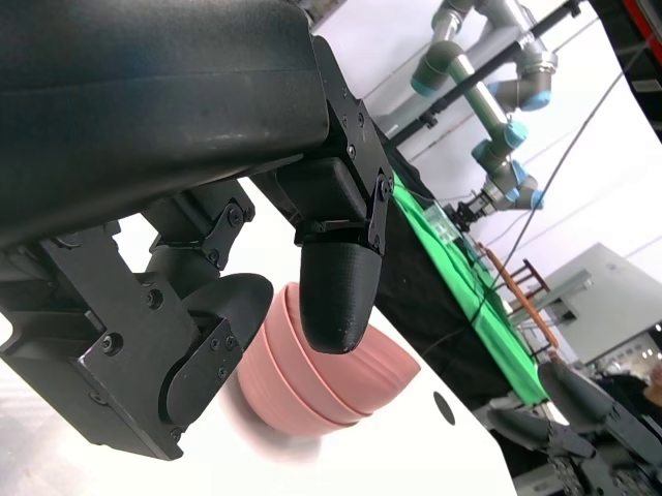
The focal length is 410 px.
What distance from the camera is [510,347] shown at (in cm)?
106.9

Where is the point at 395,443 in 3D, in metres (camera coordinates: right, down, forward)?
(0.065, 0.216, 0.449)

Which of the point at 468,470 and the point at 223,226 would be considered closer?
the point at 223,226

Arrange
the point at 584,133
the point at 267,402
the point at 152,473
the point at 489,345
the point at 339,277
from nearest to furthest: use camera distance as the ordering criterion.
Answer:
the point at 339,277 < the point at 152,473 < the point at 267,402 < the point at 489,345 < the point at 584,133

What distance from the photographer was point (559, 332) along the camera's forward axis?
5.026ft

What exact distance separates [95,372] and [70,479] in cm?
16.0

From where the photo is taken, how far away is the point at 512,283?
1.203m

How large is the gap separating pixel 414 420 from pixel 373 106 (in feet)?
5.495

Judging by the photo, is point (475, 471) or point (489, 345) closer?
point (475, 471)

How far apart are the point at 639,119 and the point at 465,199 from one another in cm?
111.3

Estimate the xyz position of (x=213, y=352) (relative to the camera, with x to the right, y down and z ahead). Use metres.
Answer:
(-0.030, 0.026, 0.100)

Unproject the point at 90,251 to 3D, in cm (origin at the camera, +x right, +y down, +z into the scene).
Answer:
(-4.3, 0.1, 7.2)

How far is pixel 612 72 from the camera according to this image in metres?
1.818

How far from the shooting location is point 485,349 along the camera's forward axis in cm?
106.5

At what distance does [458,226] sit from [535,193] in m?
0.326

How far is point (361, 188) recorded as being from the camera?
130 mm

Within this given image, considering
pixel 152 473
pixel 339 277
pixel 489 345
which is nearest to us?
pixel 339 277

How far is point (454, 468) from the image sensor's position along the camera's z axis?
0.535 m

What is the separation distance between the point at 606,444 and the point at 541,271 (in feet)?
6.988

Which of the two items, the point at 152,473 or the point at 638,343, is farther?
the point at 638,343

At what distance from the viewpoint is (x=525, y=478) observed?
1316 millimetres

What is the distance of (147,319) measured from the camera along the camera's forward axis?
8.3 cm

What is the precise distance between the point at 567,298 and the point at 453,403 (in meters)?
1.127
